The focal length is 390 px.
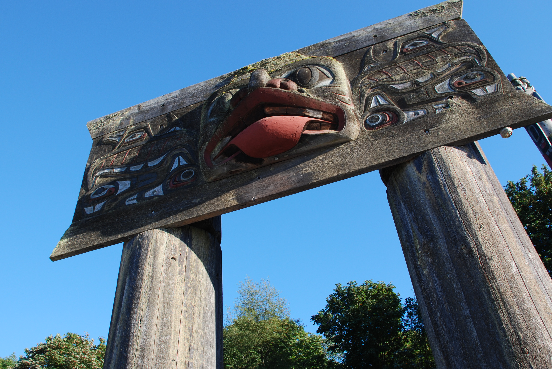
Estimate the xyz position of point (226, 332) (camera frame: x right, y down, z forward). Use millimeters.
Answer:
(-2349, 6965, 18357)

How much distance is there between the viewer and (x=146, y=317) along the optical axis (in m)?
2.75

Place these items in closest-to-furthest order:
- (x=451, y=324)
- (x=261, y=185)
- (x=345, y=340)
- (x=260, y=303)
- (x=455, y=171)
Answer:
(x=451, y=324), (x=455, y=171), (x=261, y=185), (x=345, y=340), (x=260, y=303)

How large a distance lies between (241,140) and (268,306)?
18417 mm

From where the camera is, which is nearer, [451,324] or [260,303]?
[451,324]

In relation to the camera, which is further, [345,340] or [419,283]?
[345,340]

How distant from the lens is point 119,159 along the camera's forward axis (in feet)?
12.8

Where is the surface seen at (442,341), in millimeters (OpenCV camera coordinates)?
(906, 850, 2131)

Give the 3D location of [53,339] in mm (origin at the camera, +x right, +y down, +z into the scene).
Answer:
(-10581, 7365, 18499)

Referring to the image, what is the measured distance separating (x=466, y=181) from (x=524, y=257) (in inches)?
21.9

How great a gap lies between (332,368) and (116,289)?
1632 cm

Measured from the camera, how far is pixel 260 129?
305 cm

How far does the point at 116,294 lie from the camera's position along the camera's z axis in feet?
10.1

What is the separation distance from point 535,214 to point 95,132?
15011 millimetres

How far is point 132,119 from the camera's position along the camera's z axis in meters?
4.27

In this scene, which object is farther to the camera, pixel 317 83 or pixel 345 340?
pixel 345 340

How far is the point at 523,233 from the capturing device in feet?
7.62

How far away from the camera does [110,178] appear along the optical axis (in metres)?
3.76

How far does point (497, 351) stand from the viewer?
1924 mm

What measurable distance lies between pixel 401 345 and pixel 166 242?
15.5 m

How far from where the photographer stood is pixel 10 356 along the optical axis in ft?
82.2

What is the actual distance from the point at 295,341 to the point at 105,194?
1753cm

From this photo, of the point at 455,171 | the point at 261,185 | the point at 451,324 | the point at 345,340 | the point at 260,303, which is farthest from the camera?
the point at 260,303
